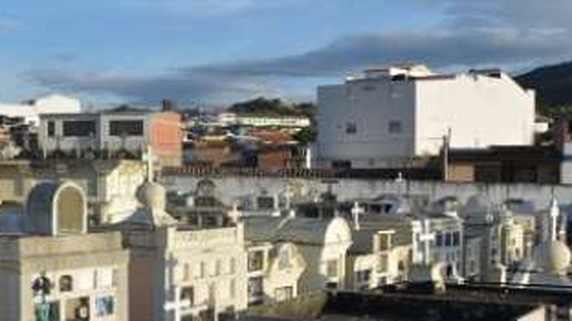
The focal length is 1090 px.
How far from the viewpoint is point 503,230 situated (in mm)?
60230

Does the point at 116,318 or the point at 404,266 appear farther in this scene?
the point at 404,266

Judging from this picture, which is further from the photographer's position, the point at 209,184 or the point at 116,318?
the point at 209,184

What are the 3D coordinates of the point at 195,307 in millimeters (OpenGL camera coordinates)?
(-3026, -4900, -36179)

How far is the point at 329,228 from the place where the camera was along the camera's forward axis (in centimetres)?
4399

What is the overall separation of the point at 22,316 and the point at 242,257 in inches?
466

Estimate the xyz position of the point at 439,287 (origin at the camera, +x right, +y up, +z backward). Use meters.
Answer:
(4.37, -3.65, -31.84)

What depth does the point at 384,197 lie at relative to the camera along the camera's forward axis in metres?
68.1

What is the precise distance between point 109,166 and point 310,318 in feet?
77.8

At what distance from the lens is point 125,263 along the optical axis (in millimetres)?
32112

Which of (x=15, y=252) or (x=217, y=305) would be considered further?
(x=217, y=305)

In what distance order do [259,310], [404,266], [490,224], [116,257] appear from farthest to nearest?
1. [490,224]
2. [404,266]
3. [116,257]
4. [259,310]

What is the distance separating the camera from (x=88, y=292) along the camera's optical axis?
30.5 meters

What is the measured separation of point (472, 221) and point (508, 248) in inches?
97.6

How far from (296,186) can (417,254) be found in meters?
21.3

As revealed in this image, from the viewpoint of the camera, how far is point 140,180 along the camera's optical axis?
5283cm

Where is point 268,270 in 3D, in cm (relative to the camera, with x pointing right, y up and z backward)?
(-66, -414, -4108)

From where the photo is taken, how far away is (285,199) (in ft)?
201

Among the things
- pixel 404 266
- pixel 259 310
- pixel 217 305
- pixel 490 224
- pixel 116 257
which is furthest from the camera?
pixel 490 224

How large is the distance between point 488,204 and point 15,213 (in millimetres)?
40657

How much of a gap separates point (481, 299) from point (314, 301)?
13.7 ft

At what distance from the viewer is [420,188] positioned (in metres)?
76.1

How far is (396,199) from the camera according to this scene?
218 feet
